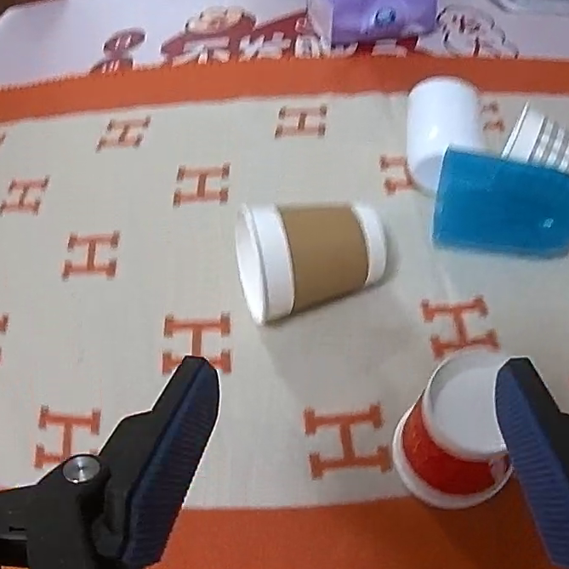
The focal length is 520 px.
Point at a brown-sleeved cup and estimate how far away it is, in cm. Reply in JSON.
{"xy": [312, 261], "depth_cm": 31.6}
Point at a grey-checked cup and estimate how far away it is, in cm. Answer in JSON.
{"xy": [559, 152], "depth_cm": 38.9}
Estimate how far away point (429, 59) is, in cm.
58.9
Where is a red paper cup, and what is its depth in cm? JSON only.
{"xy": [452, 438], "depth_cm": 22.3}
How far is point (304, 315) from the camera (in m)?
0.351
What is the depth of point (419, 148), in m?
0.416
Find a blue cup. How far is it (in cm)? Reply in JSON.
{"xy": [503, 203], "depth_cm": 35.3}
